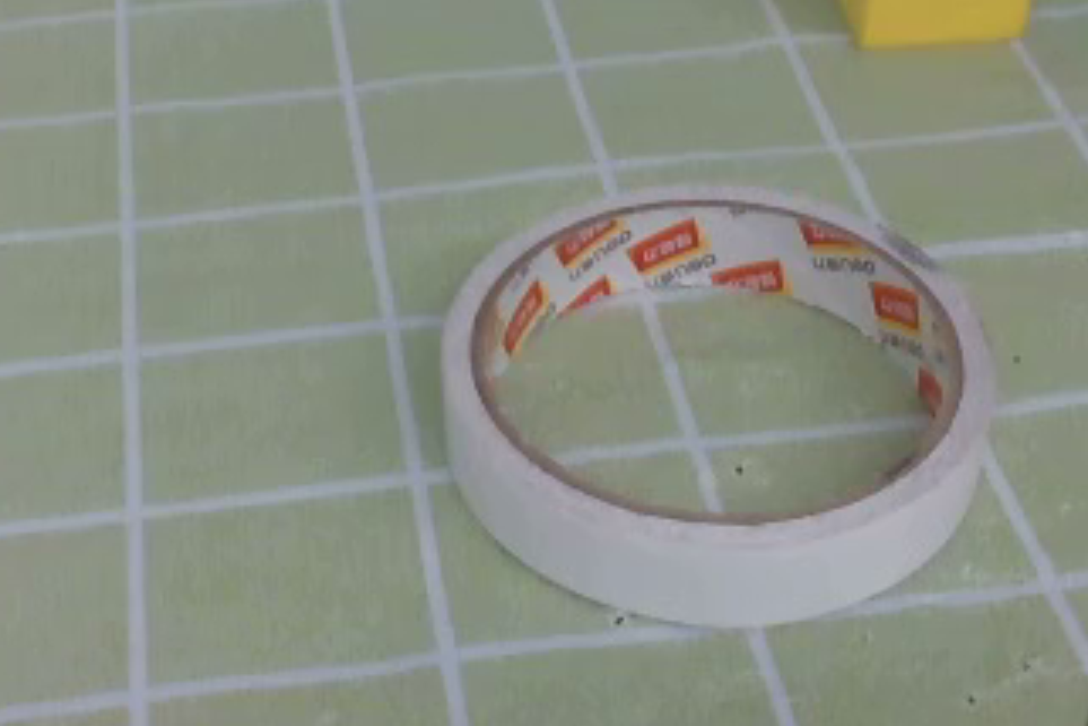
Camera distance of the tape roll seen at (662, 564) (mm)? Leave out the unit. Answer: 331
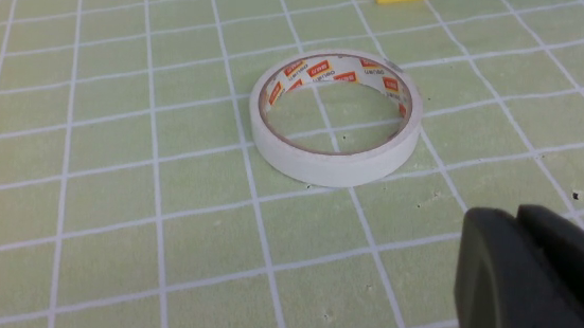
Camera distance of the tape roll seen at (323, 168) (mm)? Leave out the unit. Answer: 330
